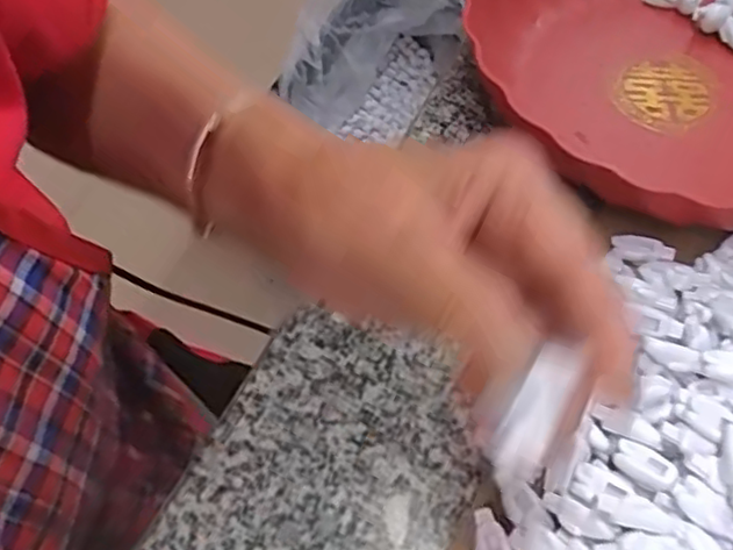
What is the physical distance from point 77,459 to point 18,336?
0.167 ft

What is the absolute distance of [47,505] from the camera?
238 mm

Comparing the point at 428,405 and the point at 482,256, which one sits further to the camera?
the point at 428,405

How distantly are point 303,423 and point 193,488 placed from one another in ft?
0.15

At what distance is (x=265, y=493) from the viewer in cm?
28.5

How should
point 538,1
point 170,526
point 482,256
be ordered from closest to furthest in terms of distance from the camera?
point 482,256, point 170,526, point 538,1

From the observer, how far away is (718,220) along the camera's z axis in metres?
0.30

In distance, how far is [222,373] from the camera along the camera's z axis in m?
0.48

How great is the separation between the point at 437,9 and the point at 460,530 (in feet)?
3.72

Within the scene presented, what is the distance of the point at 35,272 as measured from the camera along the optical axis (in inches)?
8.95

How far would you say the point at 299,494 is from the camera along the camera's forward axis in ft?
0.93

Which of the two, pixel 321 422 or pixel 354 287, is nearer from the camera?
pixel 354 287

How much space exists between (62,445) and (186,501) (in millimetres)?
59

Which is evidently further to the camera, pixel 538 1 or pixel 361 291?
pixel 538 1

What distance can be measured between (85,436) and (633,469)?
0.19 metres

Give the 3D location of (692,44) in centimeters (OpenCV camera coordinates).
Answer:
(20.4, -14.4, 41.6)

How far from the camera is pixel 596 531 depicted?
248 mm

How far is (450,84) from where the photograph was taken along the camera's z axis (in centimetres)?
39.6

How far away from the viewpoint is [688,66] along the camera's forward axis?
15.88 inches

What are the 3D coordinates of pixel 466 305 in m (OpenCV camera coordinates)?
(0.029, 0.008, 0.205)

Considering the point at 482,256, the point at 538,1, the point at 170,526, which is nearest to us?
the point at 482,256

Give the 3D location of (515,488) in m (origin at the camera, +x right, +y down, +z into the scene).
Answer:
(0.056, 0.079, 0.266)

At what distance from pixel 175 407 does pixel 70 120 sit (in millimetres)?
143
